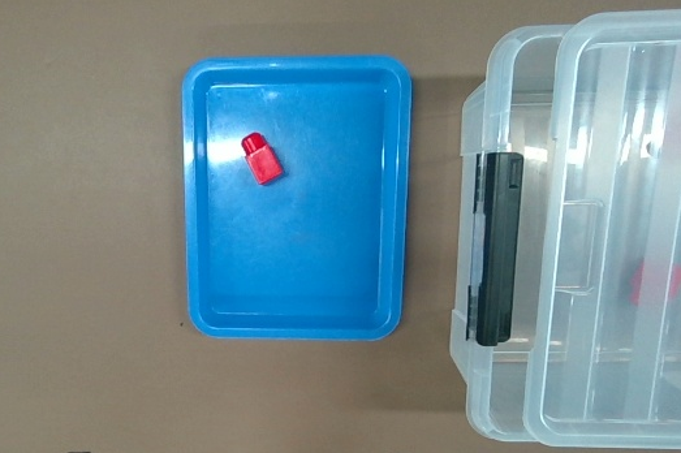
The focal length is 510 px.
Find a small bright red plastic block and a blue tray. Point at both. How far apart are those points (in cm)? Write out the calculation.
Small bright red plastic block: pixel (264, 165), depth ≈ 59.7 cm
Blue tray: pixel (293, 257), depth ≈ 64.3 cm
Difference across the image ≈ 11.0 cm
Depth difference = 64.3 - 59.7 = 4.6 cm
Straight-line distance = sqrt(difference across the image^2 + depth difference^2) = sqrt(11.0^2 + 4.6^2) = 11.9 cm
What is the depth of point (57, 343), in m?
0.68
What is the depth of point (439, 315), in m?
0.65
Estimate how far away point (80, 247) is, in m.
0.66
